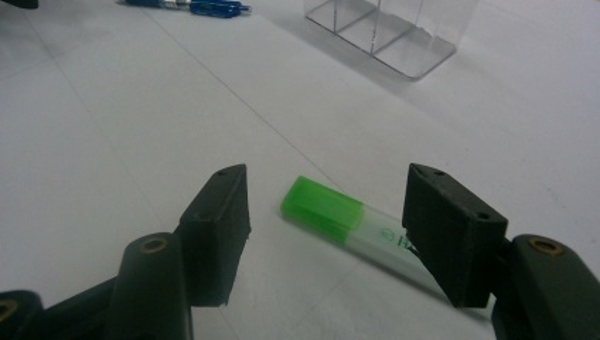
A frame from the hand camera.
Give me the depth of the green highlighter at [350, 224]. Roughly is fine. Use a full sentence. The range from the camera to the green highlighter at [350, 224] is 6 in.
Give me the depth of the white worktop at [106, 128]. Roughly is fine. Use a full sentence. The range from the camera to the white worktop at [106, 128] is 9 in.
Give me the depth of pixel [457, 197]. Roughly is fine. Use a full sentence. The range from the camera to pixel [457, 197] is 3 in.
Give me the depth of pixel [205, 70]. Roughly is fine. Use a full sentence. The range from the camera to pixel [205, 70] is 10 in.
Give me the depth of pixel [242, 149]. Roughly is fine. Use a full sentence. The range from the camera to pixel [242, 149] is 8 in.
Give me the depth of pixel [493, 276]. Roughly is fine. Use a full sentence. The range from the camera to pixel [493, 276] is 3 in.
